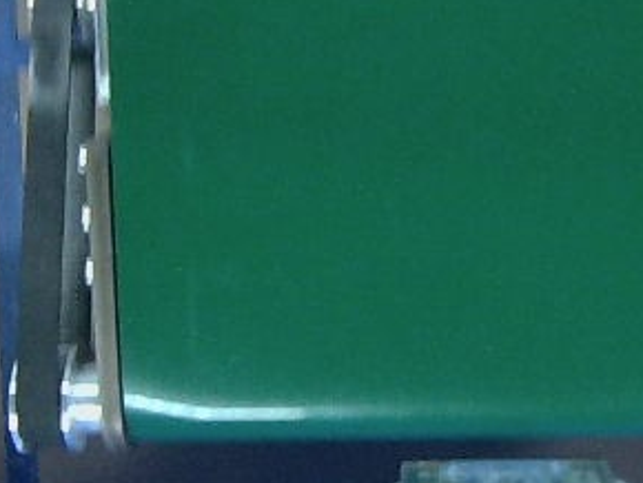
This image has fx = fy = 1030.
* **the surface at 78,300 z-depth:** 10.5 inches
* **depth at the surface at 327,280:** 9.9 inches
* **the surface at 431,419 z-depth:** 10.2 inches
